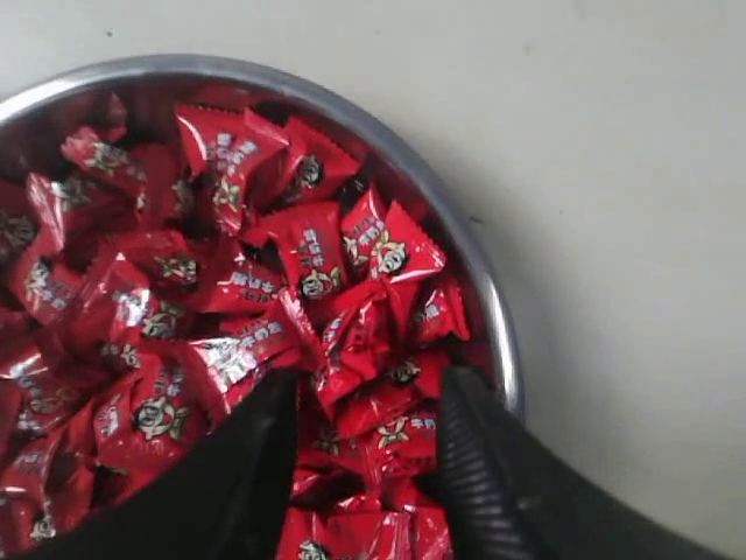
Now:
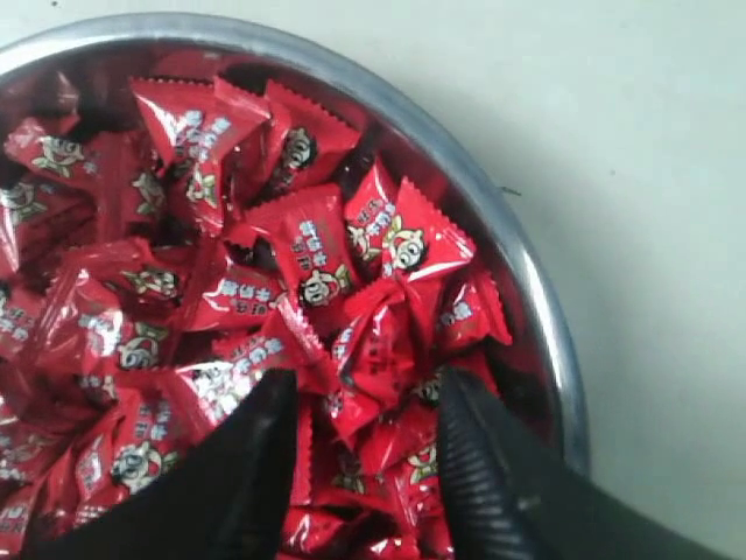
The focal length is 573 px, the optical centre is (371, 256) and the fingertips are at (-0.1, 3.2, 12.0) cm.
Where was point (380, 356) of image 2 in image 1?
[363, 340]
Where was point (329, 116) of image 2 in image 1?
[336, 147]
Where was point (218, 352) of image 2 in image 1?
[226, 331]
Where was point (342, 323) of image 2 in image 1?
[332, 314]
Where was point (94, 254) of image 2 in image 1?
[134, 241]
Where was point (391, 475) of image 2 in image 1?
[362, 442]
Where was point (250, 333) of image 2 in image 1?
[255, 316]
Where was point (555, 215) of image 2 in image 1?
[511, 241]
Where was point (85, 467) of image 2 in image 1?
[103, 418]
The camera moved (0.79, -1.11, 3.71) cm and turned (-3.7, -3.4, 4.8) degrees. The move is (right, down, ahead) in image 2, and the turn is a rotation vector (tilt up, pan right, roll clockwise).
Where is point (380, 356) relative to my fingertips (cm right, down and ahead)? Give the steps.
In image 1: (363, 340)
Lens distortion: small
Corrected for the turn = (363, 340) rotated by (3.7, 3.4, -4.8) degrees = (402, 302)
Disparity in y = 302 - 356 = -54 px
Pixels from centre = 302 - 256 = 46 px
Depth = (focal length * move down - pixels from centre * move ahead) / disparity = (573 * (-1.11) - 46 * 3.71) / (-54) = (-636.03 - 170.66) / (-54) = -806.69 / (-54) = 14.9 cm
Right of the camera = (x - centre x) * depth / focal length = (380 - 371) * 14.9 / 573 = 0.2 cm
Down from the camera = (y - centre y) * depth / focal length = (356 - 256) * 14.9 / 573 = 2.6 cm
From the fingertips = (right, down, depth) - fingertips = (0.2, 2.6, 14.9) - (-0.1, 3.2, 12.0) = (0.3, -0.6, 2.9) cm
Between the fingers? no
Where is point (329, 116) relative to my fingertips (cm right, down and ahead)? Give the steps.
In image 1: (336, 147)
Lens distortion: small
Corrected for the turn = (336, 147) rotated by (3.7, 3.4, -4.8) degrees = (359, 110)
Disparity in x = 359 - 329 = 30 px
Pixels from centre = 359 - 371 = -12 px
Depth = (focal length * move right - pixels from centre * move ahead) / disparity = (573 * 0.79 - (-12) * 3.71) / 30 = (452.67 - (-44.52)) / 30 = 497.19 / 30 = 16.6 cm
Right of the camera = (x - centre x) * depth / focal length = (329 - 371) * 16.6 / 573 = -1.2 cm
Down from the camera = (y - centre y) * depth / focal length = (116 - 256) * 16.6 / 573 = -4.1 cm
From the fingertips = (right, down, depth) - fingertips = (-1.2, -4.1, 16.6) - (-0.1, 3.2, 12.0) = (-1.1, -7.3, 4.6) cm
Between the fingers? no
